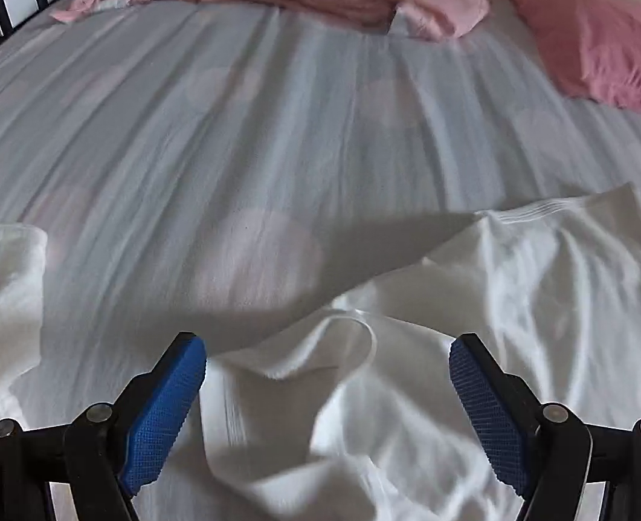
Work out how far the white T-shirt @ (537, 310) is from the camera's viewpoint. It's roughly 199 mm from the lens.
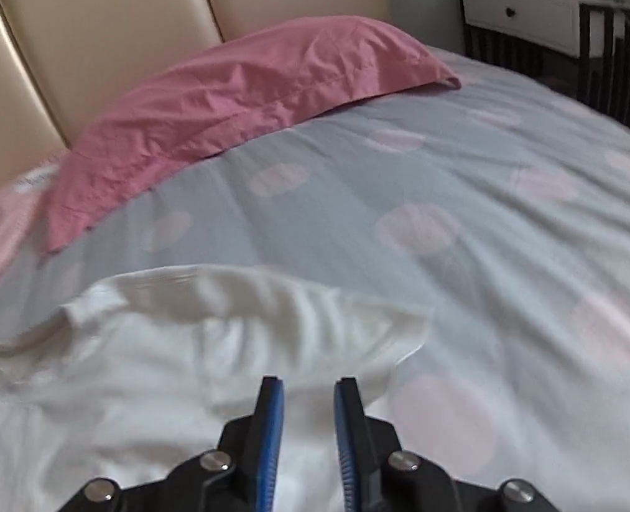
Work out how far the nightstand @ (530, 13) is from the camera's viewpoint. It's roughly 745 mm from the lens.
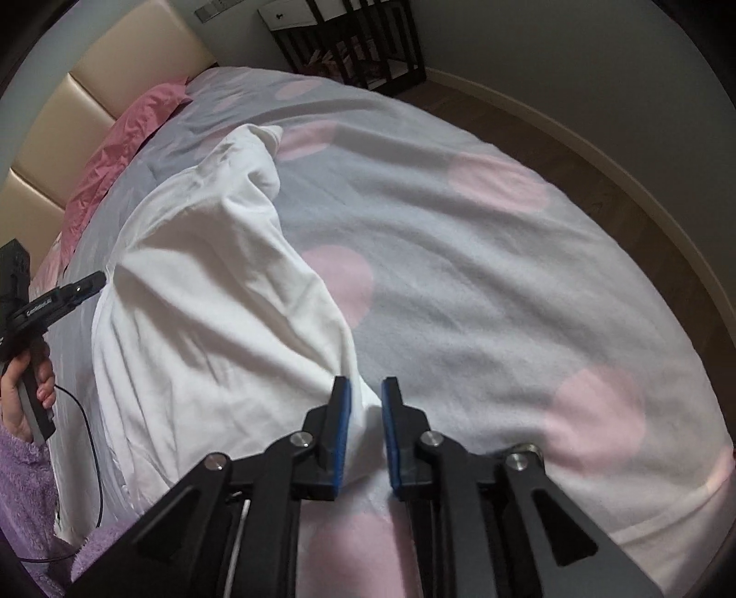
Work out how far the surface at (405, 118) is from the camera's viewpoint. It's roughly 220 mm from the lens.
